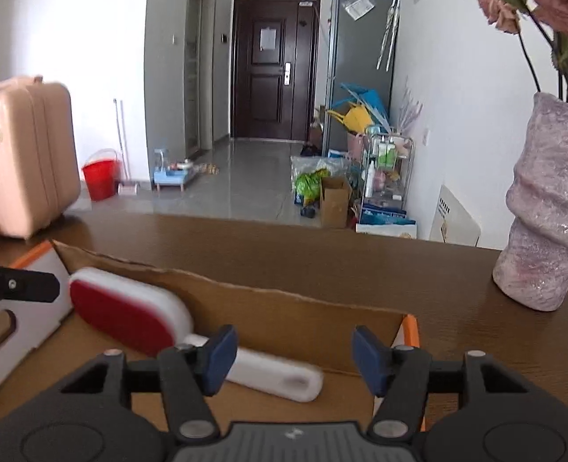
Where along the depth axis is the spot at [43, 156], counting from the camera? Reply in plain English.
From the lens, the spot at [43, 156] is about 38.6 centimeters away.

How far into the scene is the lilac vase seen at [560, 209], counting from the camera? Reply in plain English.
From the lens, the lilac vase seen at [560, 209] is about 24.8 centimeters away.

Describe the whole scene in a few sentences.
An open cardboard box sits on a dark brown table, holding a red and white object and a slim white one, with black gripper parts in the foreground. A pink case stands to the left and a textured vase with flowers to the right. Behind the table, a tiled floor with a red bucket and a cluttered rack leads back to a dark door.

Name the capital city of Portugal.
The capital of Portugal is Lisbon.

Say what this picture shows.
It shows a black gripper in front of an open cardboard box on a brown table, with a room and a dark door in the background.

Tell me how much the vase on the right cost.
The photo doesn't show what the vase cost, so I can't tell.

